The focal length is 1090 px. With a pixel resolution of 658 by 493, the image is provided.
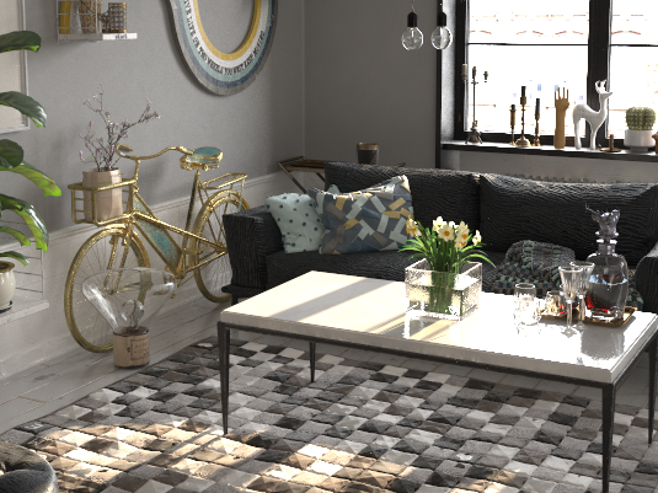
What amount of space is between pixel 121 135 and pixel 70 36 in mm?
685

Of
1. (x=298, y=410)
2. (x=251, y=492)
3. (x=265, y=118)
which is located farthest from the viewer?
(x=265, y=118)

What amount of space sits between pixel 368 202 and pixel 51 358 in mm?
1718

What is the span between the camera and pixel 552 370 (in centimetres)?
350

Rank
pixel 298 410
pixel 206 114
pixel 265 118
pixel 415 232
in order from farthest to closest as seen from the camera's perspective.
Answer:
pixel 265 118 > pixel 206 114 > pixel 298 410 > pixel 415 232

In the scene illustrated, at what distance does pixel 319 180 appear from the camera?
7.13 m

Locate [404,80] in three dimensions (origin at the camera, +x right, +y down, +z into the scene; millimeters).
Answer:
(465, -1032, 6721)

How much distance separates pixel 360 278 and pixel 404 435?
700 mm

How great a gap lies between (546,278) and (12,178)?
241cm

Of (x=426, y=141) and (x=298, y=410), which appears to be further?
(x=426, y=141)

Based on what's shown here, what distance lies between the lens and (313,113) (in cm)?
706

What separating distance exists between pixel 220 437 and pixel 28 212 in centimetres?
124

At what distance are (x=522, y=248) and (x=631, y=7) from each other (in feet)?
108

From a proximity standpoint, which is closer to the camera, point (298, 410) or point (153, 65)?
point (298, 410)

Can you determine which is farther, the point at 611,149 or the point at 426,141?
the point at 426,141

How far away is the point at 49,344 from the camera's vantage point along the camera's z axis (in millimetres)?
5111

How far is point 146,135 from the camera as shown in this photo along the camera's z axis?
5.63 meters

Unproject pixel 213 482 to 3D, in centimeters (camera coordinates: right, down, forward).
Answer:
(-40, 80, 376)

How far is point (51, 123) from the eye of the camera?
497cm

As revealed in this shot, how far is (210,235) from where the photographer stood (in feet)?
20.6

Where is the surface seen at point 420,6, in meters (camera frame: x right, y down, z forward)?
(0.56, -1.46, 6.58)

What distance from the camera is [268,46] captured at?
6.55 m

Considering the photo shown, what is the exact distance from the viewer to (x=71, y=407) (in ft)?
14.6
